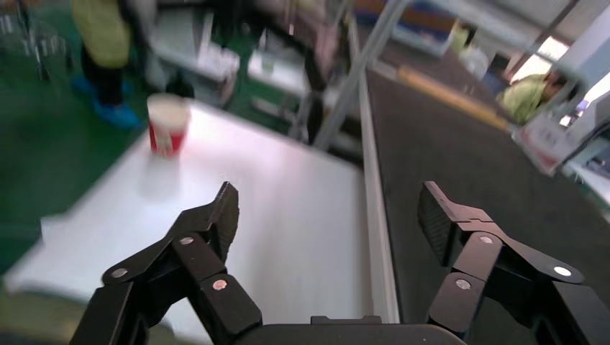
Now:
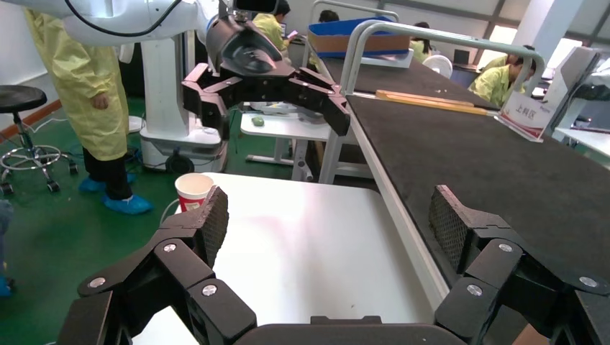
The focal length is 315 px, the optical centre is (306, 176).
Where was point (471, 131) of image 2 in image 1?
[483, 141]
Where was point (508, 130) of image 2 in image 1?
[521, 153]
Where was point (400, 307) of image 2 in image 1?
[347, 302]
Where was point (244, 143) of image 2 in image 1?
[250, 85]
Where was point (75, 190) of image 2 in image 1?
[66, 86]
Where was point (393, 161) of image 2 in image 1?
[388, 149]
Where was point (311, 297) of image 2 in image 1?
[258, 266]
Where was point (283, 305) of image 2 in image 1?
hidden
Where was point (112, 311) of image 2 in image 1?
on the gripper
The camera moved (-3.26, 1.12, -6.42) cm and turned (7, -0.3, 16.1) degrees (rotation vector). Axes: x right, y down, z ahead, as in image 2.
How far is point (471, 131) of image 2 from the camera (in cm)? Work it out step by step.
Same point in image 1: (483, 141)
Lens distortion: small
Without the rotation = (483, 141) rotated by (-7, 0.3, -16.1) degrees = (471, 132)
Shift in y = 132 − 131 = 1 px, too small to triangulate
Depth ≈ 83.1 cm
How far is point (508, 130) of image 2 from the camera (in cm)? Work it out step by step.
Same point in image 1: (521, 153)
Lens distortion: small
Without the rotation = (521, 153) rotated by (-7, 0.3, -16.1) degrees = (511, 133)
Shift in x = 511 − 508 = 3 px, too small to triangulate
Depth ≈ 88.2 cm
